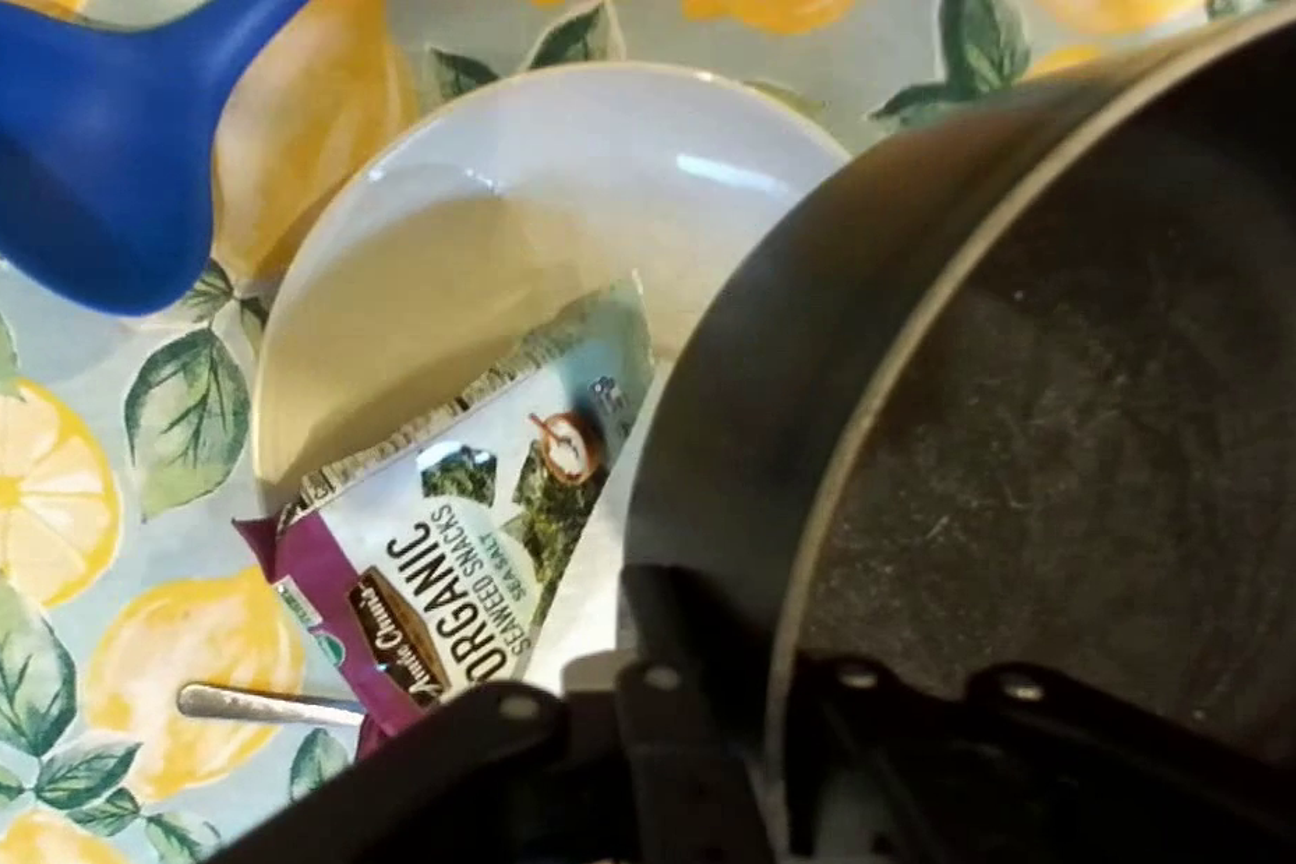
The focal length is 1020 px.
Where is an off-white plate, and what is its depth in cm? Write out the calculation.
Position in the image: (600, 172)
Endpoints: (264, 336), (823, 133)
Size in the image = √((823 − 264)² + (336 − 133)²) = 595 px
Physical size ≈ 17.3 cm
Depth = focal length × physical size ÷ size in the image = 1020 × 17.3 ÷ 595 = 29.7 cm
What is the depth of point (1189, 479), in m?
0.199
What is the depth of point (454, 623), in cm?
29.5
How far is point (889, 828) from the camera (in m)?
0.096
